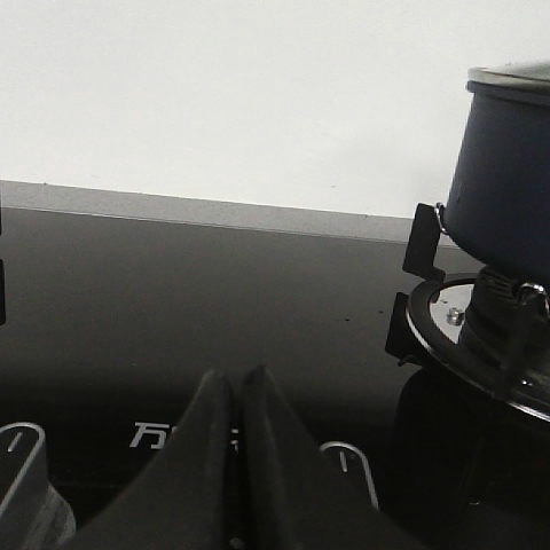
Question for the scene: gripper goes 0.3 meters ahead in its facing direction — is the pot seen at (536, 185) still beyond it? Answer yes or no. No.
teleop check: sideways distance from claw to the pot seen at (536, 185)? 13.2 centimeters right, approximately.
